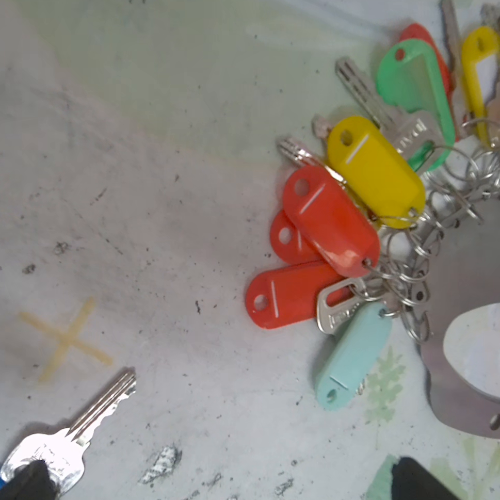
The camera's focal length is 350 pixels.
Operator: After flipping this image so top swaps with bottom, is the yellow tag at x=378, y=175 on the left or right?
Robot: right
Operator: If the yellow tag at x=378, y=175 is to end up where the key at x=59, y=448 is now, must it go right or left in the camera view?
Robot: left
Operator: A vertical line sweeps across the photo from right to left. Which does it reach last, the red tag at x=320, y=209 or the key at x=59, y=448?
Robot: the key
